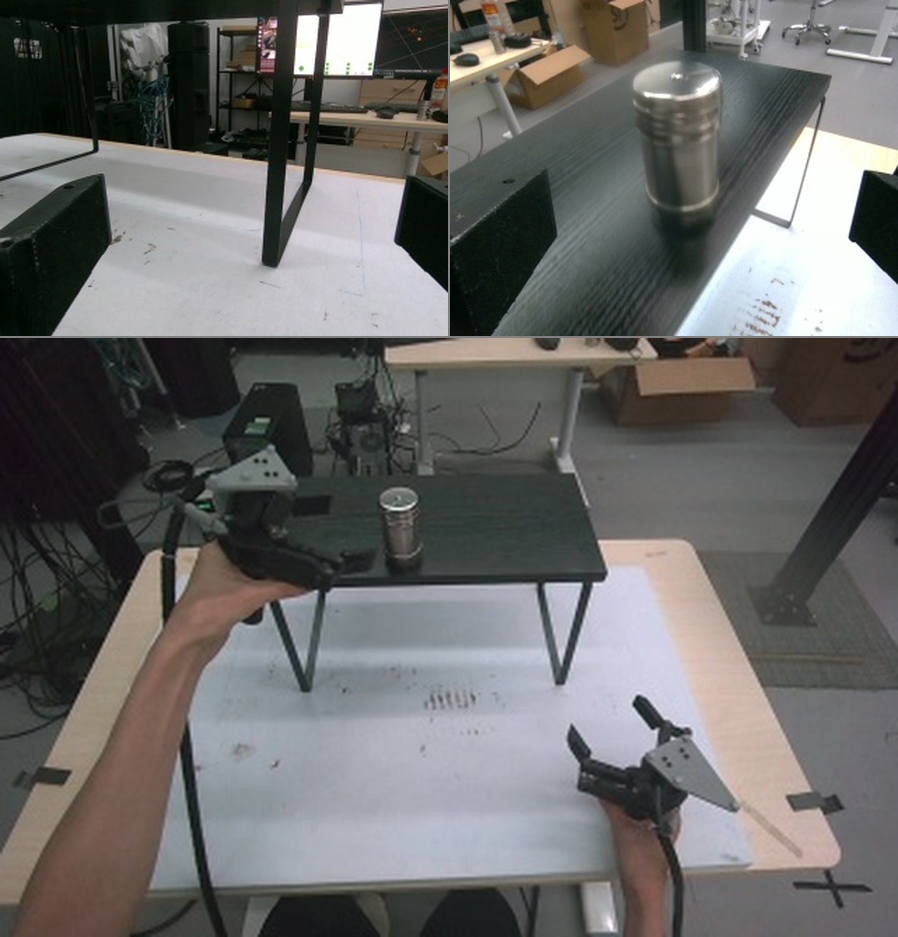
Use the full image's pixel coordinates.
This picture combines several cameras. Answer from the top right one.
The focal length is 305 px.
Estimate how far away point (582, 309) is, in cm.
13.6
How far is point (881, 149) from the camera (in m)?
0.579
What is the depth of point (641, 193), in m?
0.192
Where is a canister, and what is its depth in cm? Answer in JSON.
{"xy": [678, 144], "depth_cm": 13.3}
